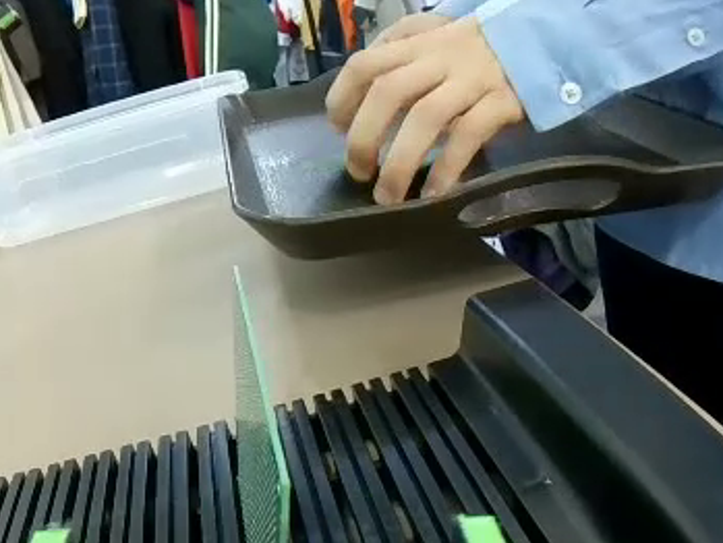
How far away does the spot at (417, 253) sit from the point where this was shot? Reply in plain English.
Around 48.3 cm.

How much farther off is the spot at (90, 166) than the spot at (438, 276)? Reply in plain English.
The gap is 26.7 cm.

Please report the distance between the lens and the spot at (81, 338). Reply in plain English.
The camera is 45.9 cm from the spot at (81, 338).

